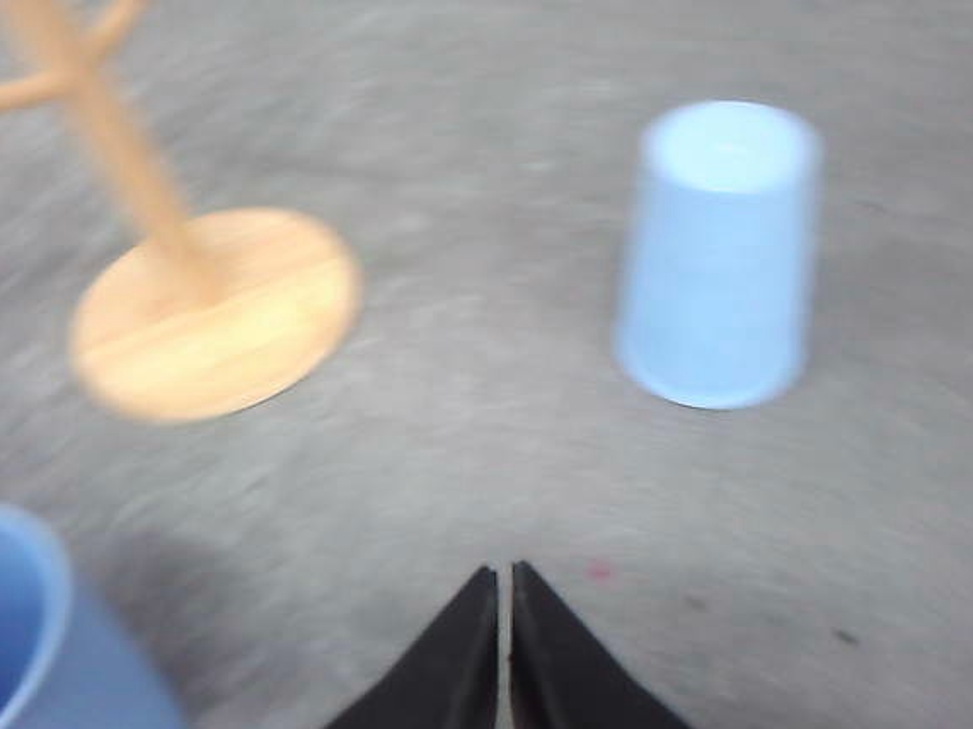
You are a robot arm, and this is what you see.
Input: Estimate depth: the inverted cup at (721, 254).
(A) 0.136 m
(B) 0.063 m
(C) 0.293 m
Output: (C) 0.293 m
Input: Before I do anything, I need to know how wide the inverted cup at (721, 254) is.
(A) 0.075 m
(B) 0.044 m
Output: (A) 0.075 m
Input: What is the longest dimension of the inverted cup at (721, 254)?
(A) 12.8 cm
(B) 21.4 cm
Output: (A) 12.8 cm
